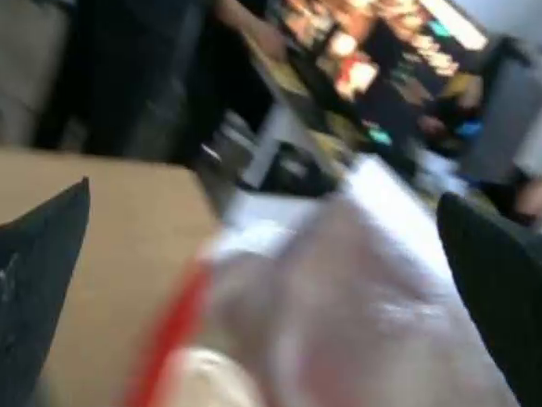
### Give the 3D distance separating the surface at (136, 184) and the surface at (511, 300). Give it in cm.
75.0 cm

### Is it more than 100 cm from the camera to the surface at (434, 309)?
nope

### Is the surface at (164, 277) less than 30 cm away from where the picture was taken?
nope

### How far into the scene is the surface at (511, 300), counting from the camera (cm)?
10.5 cm

### The surface at (340, 154): more than 280 cm from the lens or not?
nope

### How far is it from the surface at (434, 309) over to the surface at (164, 277) (cm)?
41.8 cm

### which is deeper the surface at (115, 254) or the surface at (136, 184)
the surface at (136, 184)

### camera to the surface at (94, 358) distance pls
Give it in cm.
53.3 cm

